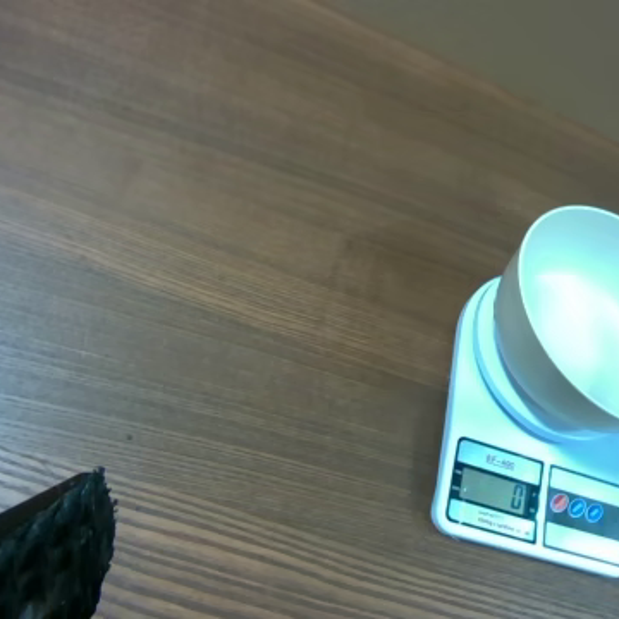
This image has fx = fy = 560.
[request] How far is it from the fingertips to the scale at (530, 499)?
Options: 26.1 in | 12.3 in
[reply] 12.3 in
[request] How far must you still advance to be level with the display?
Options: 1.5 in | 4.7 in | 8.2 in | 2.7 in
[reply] 8.2 in
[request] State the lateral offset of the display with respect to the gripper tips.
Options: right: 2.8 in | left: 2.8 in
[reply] right: 2.8 in
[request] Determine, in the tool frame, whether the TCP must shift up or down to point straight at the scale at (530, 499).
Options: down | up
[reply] down
